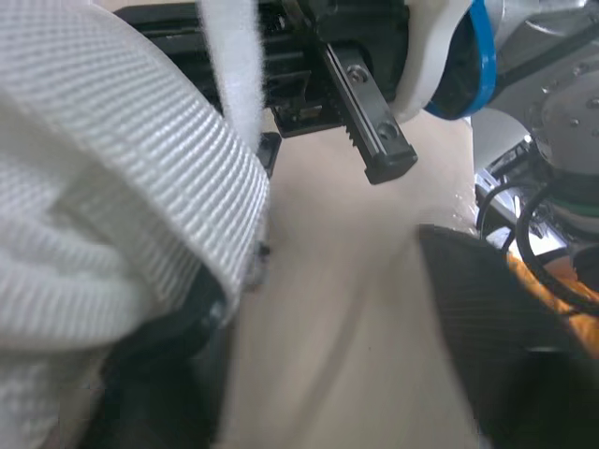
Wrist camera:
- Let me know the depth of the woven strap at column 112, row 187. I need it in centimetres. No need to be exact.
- 7 cm
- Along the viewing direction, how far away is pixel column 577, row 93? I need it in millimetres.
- 167 mm
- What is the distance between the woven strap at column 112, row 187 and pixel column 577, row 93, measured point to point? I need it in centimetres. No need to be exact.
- 20 cm
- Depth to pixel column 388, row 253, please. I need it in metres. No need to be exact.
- 0.23 m
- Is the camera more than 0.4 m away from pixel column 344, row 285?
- Nope
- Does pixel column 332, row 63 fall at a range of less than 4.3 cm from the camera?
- Nope
